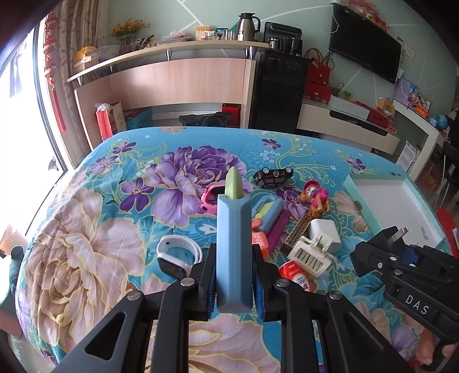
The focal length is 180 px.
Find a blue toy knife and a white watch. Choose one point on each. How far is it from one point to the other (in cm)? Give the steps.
Blue toy knife: at (234, 246), depth ~ 8.3 cm
White watch: at (174, 260), depth ~ 17.0 cm
Offset in the image plane ~ 7.3 cm
Depth offset = 17.0 - 8.3 = 8.7 cm
Distance = sqrt(offset in the image plane**2 + depth offset**2) = sqrt(7.3**2 + 8.7**2) = 11.4 cm
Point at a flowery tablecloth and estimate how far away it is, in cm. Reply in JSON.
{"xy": [95, 246], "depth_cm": 19.1}
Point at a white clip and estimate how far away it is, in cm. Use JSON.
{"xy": [310, 255], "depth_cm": 19.5}
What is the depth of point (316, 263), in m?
0.189
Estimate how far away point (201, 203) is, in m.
0.269
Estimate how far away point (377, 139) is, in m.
1.239
